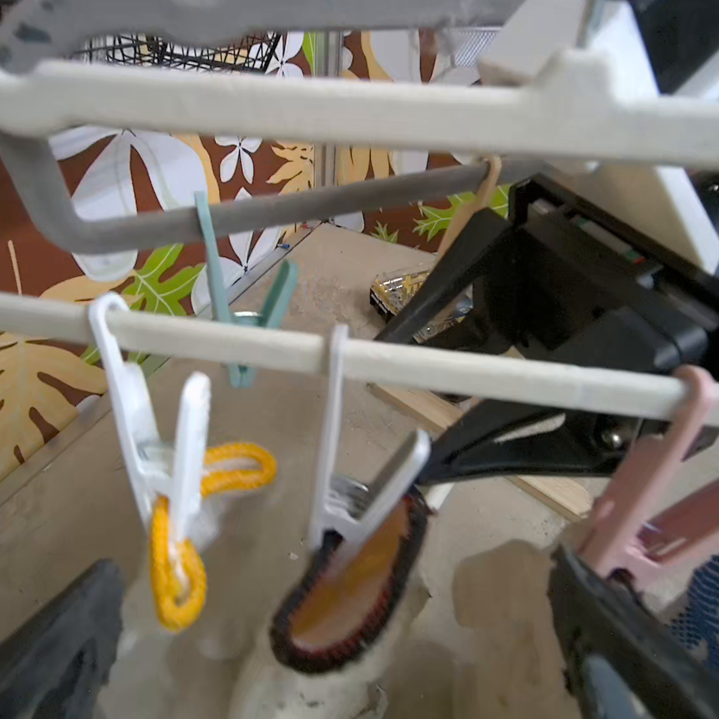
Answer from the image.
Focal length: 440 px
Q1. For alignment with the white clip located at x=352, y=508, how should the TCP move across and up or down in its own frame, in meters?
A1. 0.004 meters to the right, 0.023 meters down

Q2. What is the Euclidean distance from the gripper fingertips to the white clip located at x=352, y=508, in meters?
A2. about 0.047 meters

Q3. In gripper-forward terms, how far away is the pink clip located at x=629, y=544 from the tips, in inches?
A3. about 0.8 inches

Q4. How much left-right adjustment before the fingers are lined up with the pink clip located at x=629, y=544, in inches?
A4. 3.2 inches to the right

